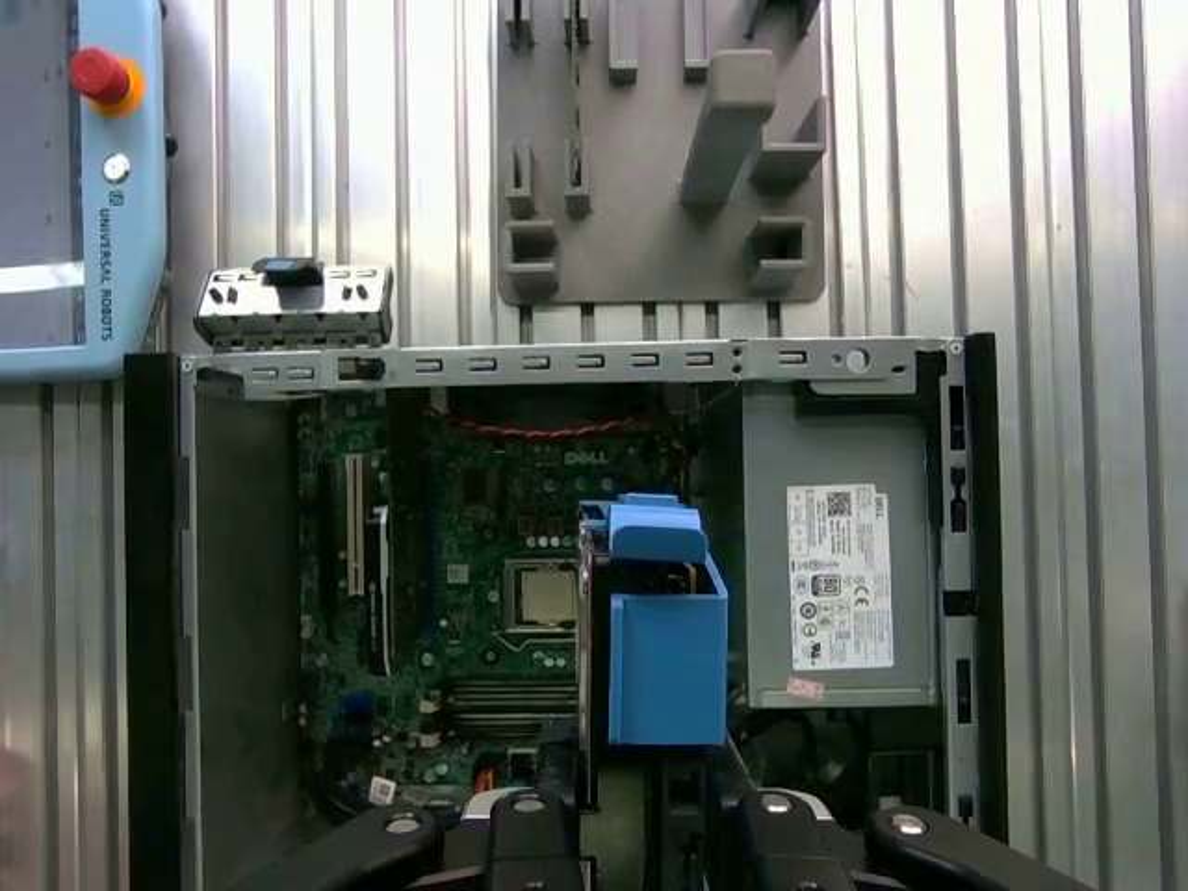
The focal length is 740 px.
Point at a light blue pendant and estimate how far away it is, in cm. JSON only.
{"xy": [75, 206], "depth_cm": 44.3}
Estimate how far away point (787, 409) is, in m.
0.31
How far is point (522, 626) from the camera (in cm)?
44.7
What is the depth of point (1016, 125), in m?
0.47
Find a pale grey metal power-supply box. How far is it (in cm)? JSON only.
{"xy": [836, 559], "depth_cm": 30.9}
